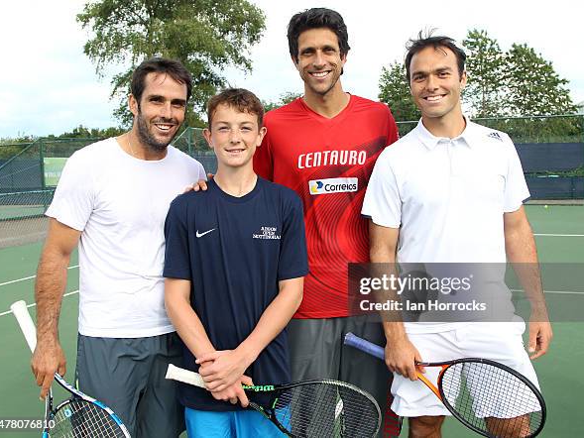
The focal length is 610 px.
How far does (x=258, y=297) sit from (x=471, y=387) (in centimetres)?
93

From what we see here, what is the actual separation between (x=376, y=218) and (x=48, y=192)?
43.0 feet

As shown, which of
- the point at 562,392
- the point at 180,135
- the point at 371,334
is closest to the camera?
the point at 371,334

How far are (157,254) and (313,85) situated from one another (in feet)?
3.15

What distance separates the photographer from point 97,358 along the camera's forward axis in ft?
7.90

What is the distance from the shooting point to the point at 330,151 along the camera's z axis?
8.55 feet

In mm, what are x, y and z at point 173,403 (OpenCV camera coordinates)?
(-500, 777, 2573)

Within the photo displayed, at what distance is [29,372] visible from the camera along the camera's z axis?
4.62 m

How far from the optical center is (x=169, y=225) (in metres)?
2.26

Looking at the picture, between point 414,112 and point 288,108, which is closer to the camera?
point 288,108

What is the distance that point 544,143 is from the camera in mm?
16093

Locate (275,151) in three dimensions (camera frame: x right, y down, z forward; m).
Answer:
(-0.07, -0.30, 2.67)

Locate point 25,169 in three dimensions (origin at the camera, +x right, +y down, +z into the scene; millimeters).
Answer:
(-7336, -1350, 16846)

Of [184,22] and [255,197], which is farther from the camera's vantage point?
[184,22]

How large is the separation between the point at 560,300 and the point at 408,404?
434 cm

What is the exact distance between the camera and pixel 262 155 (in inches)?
109

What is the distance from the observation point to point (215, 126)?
2.29 m

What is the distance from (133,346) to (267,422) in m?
0.61

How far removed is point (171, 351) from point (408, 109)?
33924 mm

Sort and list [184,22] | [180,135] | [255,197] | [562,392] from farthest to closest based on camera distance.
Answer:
1. [184,22]
2. [180,135]
3. [562,392]
4. [255,197]

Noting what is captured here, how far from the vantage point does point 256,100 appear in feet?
7.67

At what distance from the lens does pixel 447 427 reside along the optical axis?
3472mm
